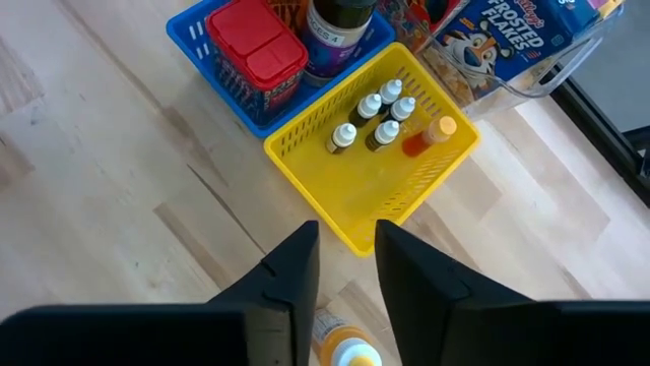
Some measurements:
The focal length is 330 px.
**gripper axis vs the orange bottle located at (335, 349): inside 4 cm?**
Nope.

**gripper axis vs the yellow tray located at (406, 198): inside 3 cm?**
Nope.

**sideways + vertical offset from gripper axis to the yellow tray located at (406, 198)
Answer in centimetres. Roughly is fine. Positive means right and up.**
[6, -5]

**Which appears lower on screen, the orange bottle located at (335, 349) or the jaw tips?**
The orange bottle located at (335, 349).

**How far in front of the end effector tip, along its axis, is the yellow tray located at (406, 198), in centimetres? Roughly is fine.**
16

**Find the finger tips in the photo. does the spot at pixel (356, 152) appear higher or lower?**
Higher.

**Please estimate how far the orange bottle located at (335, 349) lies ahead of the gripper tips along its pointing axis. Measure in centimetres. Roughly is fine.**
5

